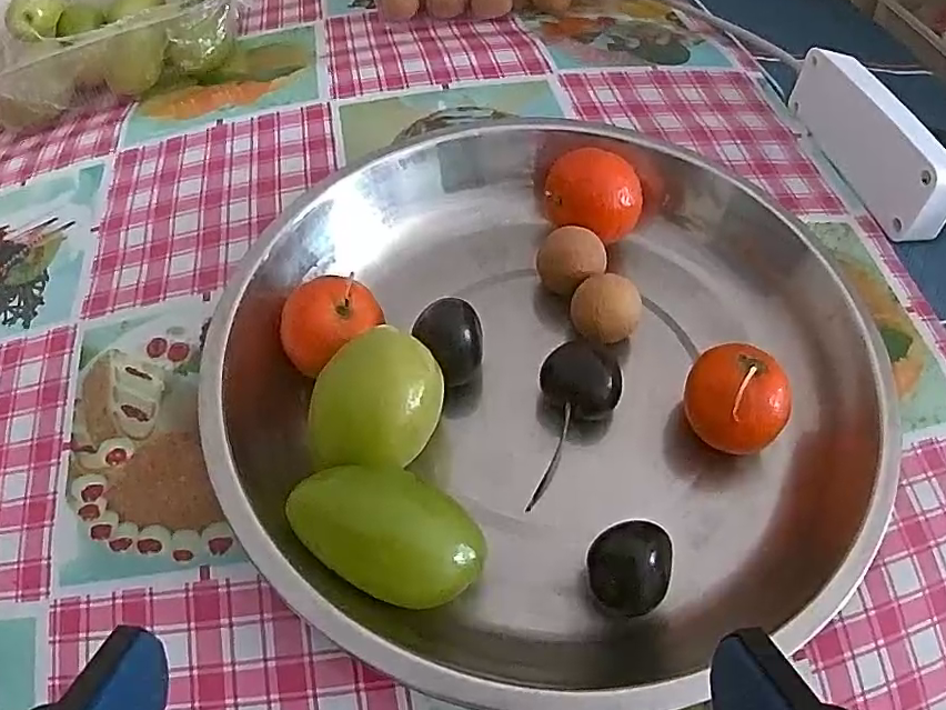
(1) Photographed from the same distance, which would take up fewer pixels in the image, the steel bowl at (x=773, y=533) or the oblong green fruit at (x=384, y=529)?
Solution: the oblong green fruit
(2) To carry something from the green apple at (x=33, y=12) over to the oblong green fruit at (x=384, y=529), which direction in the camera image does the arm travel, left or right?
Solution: right
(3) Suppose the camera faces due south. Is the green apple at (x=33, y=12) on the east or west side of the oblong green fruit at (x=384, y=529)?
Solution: east
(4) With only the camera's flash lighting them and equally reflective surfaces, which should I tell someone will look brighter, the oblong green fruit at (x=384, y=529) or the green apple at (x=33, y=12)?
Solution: the oblong green fruit
